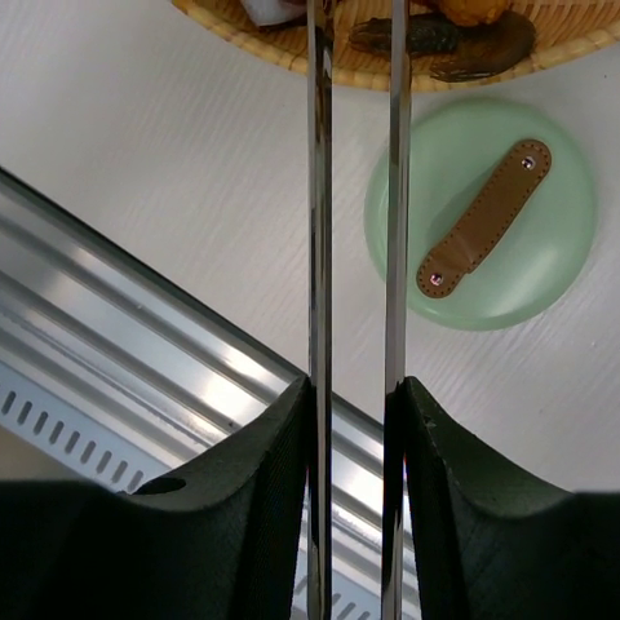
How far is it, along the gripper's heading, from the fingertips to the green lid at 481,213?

approximately 8.8 cm

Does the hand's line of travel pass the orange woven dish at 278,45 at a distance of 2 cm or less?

no

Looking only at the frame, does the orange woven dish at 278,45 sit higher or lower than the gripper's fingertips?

higher

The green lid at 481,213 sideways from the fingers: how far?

right by 5.1 cm

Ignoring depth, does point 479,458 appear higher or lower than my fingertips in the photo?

lower

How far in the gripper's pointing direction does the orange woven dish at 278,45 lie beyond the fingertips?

approximately 14.1 cm

